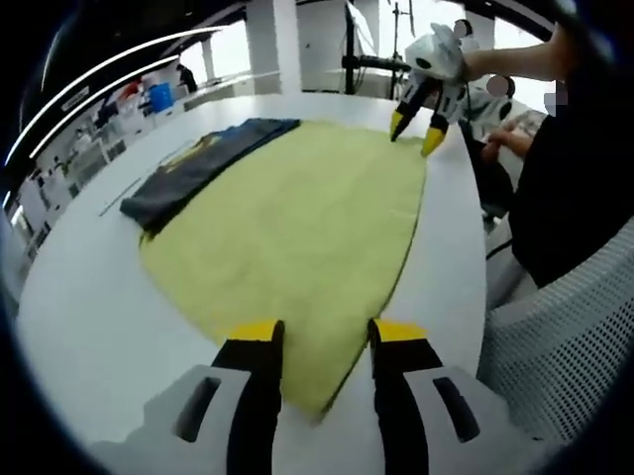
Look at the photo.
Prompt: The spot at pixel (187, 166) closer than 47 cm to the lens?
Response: Yes

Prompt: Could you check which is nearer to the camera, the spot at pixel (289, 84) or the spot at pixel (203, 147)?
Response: The spot at pixel (203, 147)

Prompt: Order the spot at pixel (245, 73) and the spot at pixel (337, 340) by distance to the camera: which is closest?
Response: The spot at pixel (337, 340)

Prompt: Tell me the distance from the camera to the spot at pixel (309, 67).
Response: 376.2 cm

